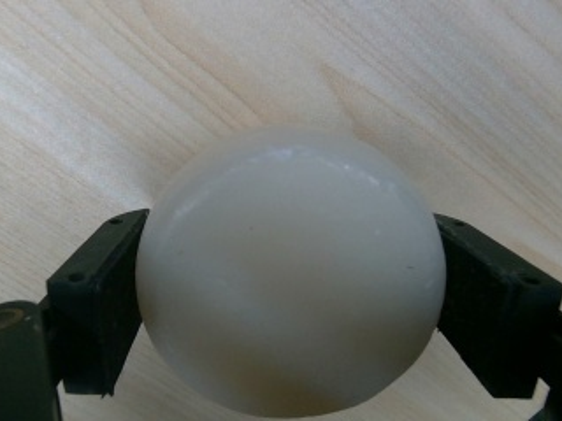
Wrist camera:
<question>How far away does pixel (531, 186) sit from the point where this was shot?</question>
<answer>The estimated depth of pixel (531, 186) from the camera is 12.8 centimetres.</answer>
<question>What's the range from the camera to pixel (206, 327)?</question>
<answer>From the viewpoint of this photo, pixel (206, 327) is 7.8 centimetres away.</answer>
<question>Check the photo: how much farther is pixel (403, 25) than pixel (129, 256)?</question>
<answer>How much farther pixel (403, 25) is than pixel (129, 256) from the camera: 3.4 centimetres.</answer>
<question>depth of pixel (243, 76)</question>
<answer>Looking through the camera, pixel (243, 76) is about 10.9 centimetres away.</answer>
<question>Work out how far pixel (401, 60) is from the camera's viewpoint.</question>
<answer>In camera coordinates, pixel (401, 60) has a depth of 11.3 centimetres.</answer>
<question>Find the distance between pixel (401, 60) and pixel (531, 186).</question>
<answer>Going straight from pixel (401, 60) to pixel (531, 186) covers 5.9 centimetres.</answer>
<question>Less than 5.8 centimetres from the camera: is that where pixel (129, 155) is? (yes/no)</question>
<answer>No</answer>
